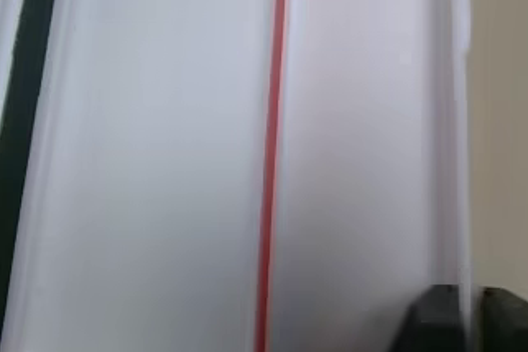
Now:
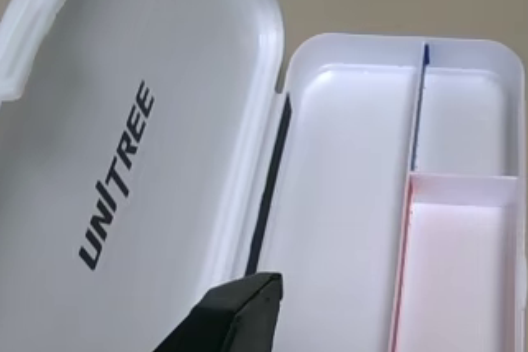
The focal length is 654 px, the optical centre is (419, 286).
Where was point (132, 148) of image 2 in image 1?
out of view
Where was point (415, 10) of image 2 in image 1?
out of view
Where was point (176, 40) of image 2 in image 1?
out of view
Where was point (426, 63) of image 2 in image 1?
out of view
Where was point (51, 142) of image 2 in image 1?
out of view
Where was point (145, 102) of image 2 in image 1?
out of view
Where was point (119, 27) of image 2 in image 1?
out of view
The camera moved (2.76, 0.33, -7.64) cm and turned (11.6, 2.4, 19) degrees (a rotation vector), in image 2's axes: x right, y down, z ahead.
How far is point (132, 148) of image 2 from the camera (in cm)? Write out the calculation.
Match in image 1: out of view, so can't triangulate
Depth by eye ≈ 16.9 cm
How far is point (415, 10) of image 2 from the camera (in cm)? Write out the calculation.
Match in image 1: out of view, so can't triangulate
Depth by eye ≈ 27.2 cm
